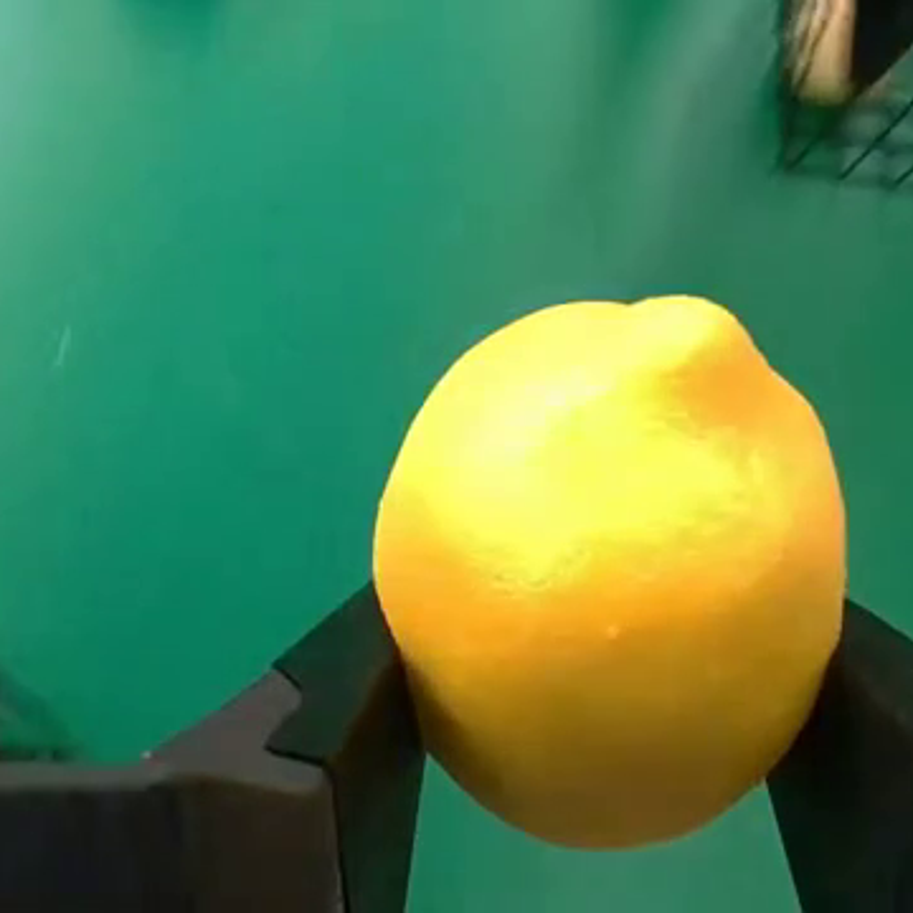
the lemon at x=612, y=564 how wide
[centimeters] 4.7
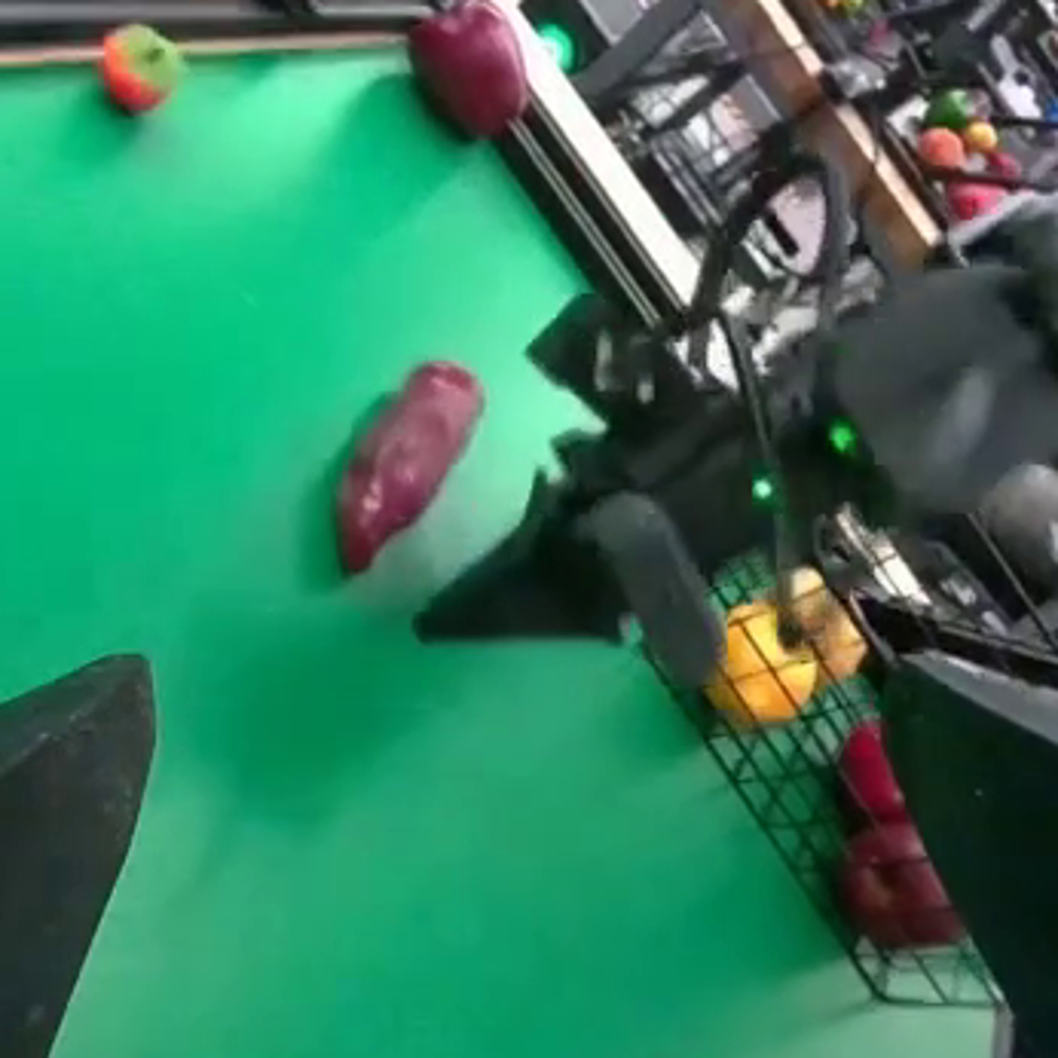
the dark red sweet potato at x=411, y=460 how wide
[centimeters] 4.3
